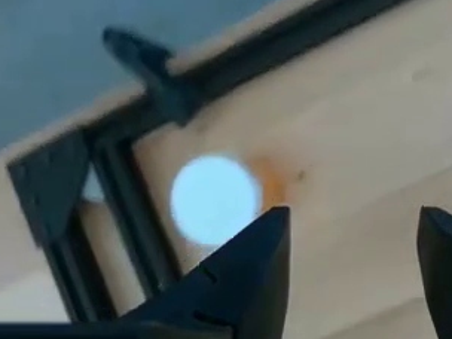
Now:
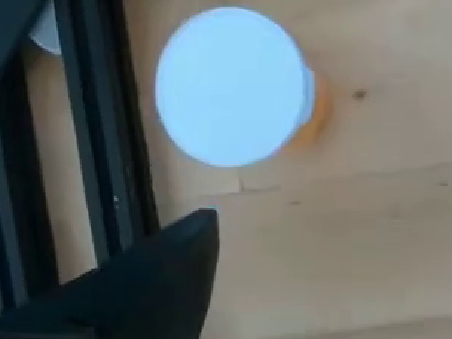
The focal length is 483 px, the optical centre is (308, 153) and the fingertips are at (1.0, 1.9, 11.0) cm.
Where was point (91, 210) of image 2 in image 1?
[146, 295]
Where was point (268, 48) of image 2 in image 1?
[233, 163]
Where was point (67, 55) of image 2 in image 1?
[108, 199]
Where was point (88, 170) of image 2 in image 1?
[139, 270]
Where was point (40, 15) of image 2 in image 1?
[86, 178]
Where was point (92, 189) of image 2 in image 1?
[145, 283]
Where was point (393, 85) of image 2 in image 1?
[320, 163]
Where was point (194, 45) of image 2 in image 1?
[189, 171]
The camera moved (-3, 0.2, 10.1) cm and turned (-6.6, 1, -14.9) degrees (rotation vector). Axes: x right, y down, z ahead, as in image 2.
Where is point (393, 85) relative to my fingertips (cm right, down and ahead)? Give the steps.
Same point in image 1: (320, 163)
Lens distortion: small
With the camera's turn undone = (320, 163) rotated by (6.6, -1, 14.9) degrees = (316, 110)
Parallax in x = 316 − 393 = -77 px
Pixels from centre = 316 − 308 = 8 px
Depth = (focal length × move right − pixels from centre × move ahead) / parallax = (483 × (-3) − 8 × 10.1) / (-77) = (-1449 − 80.8) / (-77) = -1529.8 / (-77) = 19.9 cm
Right of the camera = (x − centre x) × depth / focal length = (393 − 308) × 19.9 / 483 = 3.5 cm
Down from the camera = (y − centre y) × depth / focal length = (85 − 153) × 19.9 / 483 = -2.8 cm
From the fingertips = (right, down, depth) − fingertips = (3.5, -2.8, 19.9) − (1.0, 1.9, 11.0) = (2.5, -4.7, 8.9) cm
Between the fingers? no
